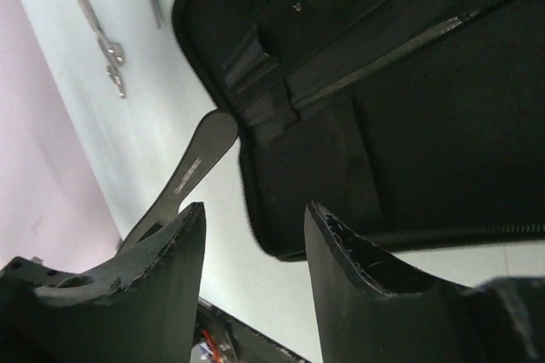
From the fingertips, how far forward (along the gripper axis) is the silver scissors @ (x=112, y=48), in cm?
Around 29.5 cm.
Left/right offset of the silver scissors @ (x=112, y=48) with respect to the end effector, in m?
Left 0.166 m.
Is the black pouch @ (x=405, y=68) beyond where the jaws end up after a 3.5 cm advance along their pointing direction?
Yes.
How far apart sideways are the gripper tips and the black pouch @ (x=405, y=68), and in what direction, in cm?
Right 7.2 cm.
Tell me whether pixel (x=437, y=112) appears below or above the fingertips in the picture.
Above.
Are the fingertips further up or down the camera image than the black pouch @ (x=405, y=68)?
Down.
